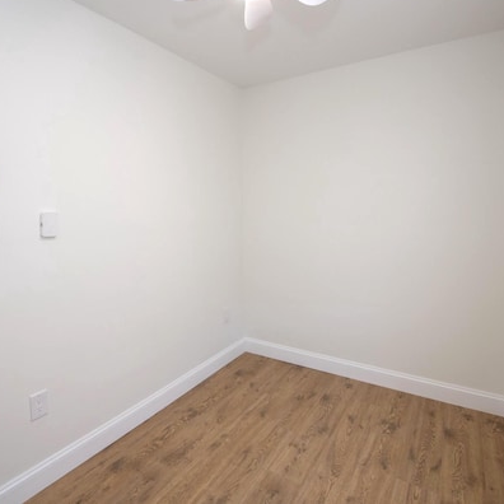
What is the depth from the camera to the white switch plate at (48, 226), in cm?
172.2
